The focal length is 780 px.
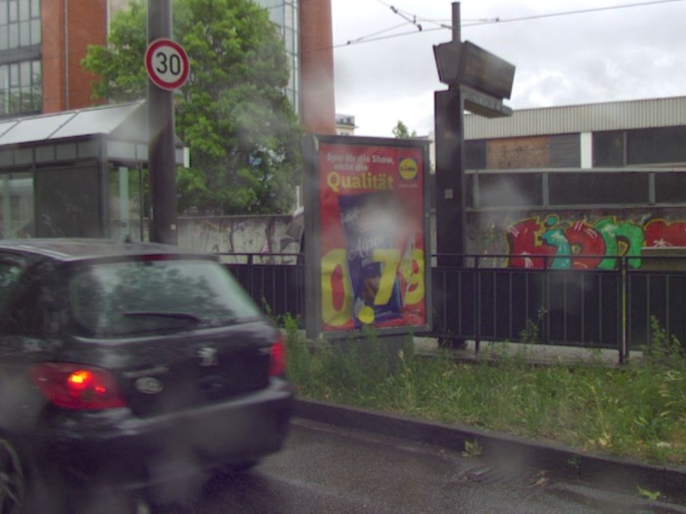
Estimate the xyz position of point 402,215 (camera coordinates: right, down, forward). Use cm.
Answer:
(57, -40, 749)

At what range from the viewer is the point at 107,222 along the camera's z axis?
10.5 m

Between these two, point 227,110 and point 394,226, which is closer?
point 394,226

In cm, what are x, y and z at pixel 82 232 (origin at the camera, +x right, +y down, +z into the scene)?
(-359, -33, 1065)

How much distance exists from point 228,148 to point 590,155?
50.9ft

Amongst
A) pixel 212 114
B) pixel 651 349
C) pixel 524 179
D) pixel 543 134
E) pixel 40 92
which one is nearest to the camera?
pixel 651 349

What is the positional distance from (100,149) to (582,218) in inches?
416

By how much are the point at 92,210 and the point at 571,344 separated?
21.4 feet

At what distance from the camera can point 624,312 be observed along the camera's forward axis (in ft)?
23.7

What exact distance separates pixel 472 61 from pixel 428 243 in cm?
204

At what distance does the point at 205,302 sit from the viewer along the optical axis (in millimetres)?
3929

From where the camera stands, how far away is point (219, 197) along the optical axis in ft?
106

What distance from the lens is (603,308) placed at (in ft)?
24.0

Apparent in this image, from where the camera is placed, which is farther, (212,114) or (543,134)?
(212,114)

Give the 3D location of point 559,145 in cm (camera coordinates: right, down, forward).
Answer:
(648, -328, 2332)

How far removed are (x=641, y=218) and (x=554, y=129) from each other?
7.52m

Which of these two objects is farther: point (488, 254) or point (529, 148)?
point (529, 148)

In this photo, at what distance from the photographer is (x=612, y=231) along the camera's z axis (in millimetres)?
16562

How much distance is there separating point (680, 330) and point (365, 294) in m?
2.86

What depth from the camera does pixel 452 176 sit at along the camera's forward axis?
315 inches

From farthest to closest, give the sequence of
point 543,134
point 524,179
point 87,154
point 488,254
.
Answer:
point 543,134 > point 524,179 > point 87,154 > point 488,254

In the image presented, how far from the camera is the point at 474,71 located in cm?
844

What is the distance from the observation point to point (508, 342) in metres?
7.77
